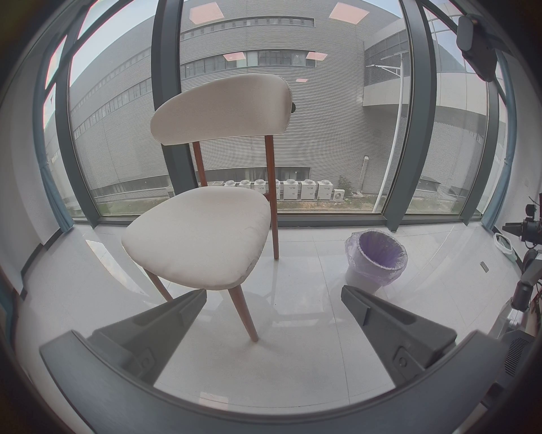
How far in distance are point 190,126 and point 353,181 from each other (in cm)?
92.9

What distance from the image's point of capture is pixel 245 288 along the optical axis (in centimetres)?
64.0

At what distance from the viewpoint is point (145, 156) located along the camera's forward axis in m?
0.759

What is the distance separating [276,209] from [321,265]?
406 mm

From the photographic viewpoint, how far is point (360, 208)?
0.977 m

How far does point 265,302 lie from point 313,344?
10.21 inches

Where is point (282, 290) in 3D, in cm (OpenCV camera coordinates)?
(5.0, 32.6, 62.6)

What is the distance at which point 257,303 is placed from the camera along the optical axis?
1.885ft

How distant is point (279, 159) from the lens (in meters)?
0.805

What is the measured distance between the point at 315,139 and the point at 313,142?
19mm

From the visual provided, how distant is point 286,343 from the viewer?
0.439 meters

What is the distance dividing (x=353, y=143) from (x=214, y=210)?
841mm

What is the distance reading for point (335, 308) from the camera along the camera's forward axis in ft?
1.766

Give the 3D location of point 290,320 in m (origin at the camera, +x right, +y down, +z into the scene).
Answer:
(0.075, 0.408, 0.512)

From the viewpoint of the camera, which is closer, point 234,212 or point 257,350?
point 234,212

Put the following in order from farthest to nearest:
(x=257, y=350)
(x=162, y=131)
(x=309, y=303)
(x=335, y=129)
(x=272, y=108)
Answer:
(x=335, y=129) > (x=309, y=303) > (x=257, y=350) > (x=162, y=131) > (x=272, y=108)

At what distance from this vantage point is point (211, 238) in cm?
26.2

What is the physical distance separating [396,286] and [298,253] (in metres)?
0.563

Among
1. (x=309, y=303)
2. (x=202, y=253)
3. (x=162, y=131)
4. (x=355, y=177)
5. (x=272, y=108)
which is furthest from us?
(x=355, y=177)

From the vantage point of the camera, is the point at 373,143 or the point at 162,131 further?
the point at 373,143

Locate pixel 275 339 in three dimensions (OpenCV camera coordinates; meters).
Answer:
(0.013, 0.453, 0.451)

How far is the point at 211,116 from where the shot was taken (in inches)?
12.21

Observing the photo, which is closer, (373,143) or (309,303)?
(309,303)
